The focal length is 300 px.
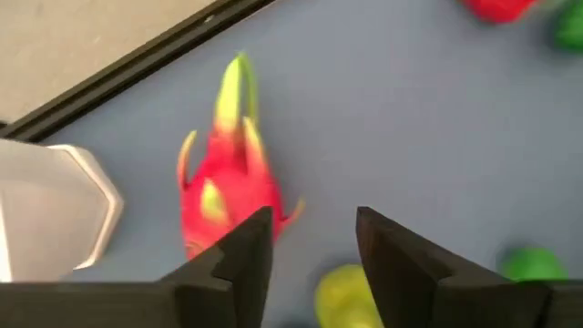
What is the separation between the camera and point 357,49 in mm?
297

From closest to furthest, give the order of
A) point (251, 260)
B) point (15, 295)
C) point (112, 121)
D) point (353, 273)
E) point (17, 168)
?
point (15, 295)
point (251, 260)
point (17, 168)
point (353, 273)
point (112, 121)

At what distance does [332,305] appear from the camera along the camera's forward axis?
10.07 inches

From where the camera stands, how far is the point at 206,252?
6.9cm

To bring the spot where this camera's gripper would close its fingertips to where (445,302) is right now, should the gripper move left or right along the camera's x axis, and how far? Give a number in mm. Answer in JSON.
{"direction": "right", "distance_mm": 20}

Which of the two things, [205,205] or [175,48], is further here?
[175,48]

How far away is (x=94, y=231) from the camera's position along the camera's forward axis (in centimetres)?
26.9

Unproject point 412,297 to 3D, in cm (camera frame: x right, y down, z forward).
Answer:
(2.9, 3.2, 7.1)

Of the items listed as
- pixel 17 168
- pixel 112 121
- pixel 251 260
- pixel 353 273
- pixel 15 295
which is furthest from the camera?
pixel 112 121

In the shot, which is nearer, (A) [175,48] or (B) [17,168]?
(B) [17,168]

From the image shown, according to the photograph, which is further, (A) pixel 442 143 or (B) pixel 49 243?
(A) pixel 442 143

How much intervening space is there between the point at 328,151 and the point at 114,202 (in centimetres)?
21.6

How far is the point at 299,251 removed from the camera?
0.31 meters

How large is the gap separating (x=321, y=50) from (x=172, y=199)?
216 millimetres

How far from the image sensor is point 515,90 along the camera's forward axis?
0.984ft

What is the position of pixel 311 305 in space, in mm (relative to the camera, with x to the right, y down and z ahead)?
(19, 148, 314)

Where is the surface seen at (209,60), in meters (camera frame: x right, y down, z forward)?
(-0.086, -0.108, 0.298)

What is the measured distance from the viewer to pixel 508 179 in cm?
30.6

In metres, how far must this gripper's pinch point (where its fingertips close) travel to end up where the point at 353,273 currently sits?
0.18

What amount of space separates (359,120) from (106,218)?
10.51 inches

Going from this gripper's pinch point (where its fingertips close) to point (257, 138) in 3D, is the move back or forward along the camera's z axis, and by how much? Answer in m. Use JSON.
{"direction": "forward", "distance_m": 0.129}

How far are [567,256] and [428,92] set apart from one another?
9.08 inches

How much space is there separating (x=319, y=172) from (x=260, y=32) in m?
0.15

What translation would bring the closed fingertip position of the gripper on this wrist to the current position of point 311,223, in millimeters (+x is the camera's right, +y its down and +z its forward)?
(9, 40, 199)

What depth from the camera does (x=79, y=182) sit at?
0.821ft

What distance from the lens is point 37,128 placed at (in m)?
0.28

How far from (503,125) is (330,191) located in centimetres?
19.2
